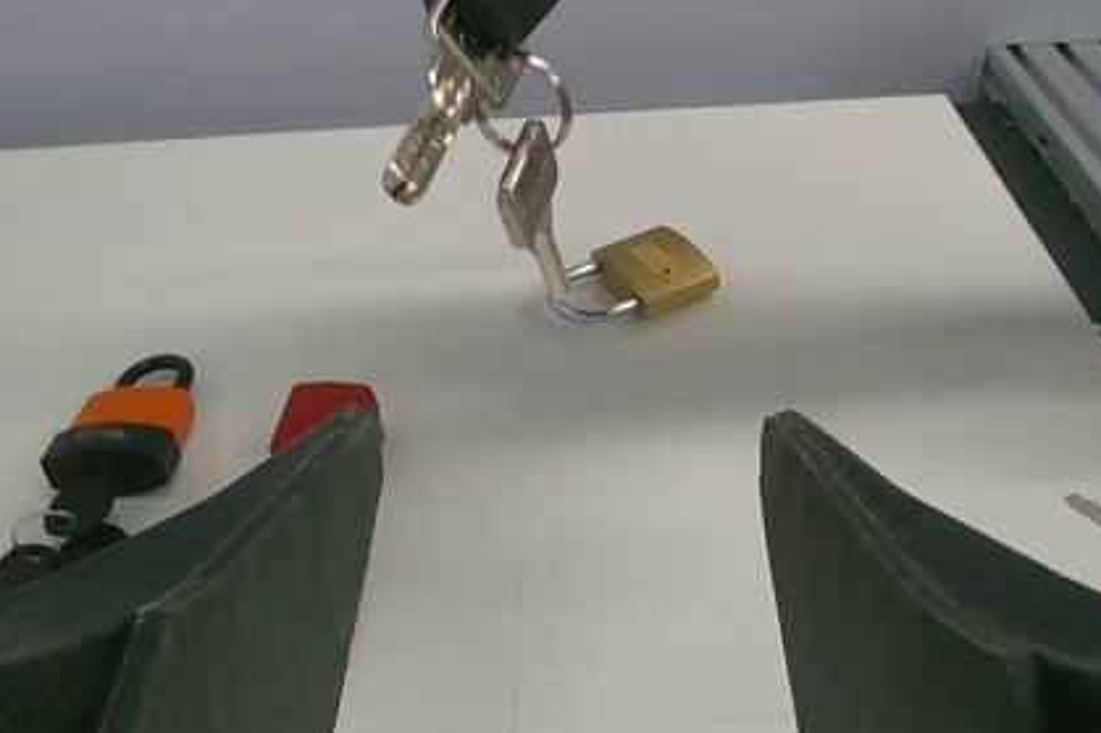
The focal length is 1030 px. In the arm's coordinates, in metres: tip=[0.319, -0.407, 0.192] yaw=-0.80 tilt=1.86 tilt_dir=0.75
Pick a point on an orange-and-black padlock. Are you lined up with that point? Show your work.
Orange-and-black padlock: pixel (122, 445)
Where the gripper would land, going straight down: below the image
Error right in the image ≈ -0.178 m
Error up in the image ≈ 0.169 m
Image right, in the arm's axes = (cos(yaw), sin(yaw)) = (cos(-0.80), sin(-0.80)) = (0.697, -0.717)
Image up, in the arm's axes = (-sin(yaw), cos(yaw)) = (0.717, 0.697)
Move = error right * image right + error up * image up = -0.178 * (0.697, -0.717) + 0.169 * (0.717, 0.697) = (-0.003, 0.245) m
Goal = tip + move = (0.319, -0.407) + (-0.003, 0.245) = (0.316, -0.162) m
Distance to move = sqrt((-0.003)^2 + 0.245^2) = 0.245 m
Lined up (within 0.02 m)? 0.245 >= 0.02, so no
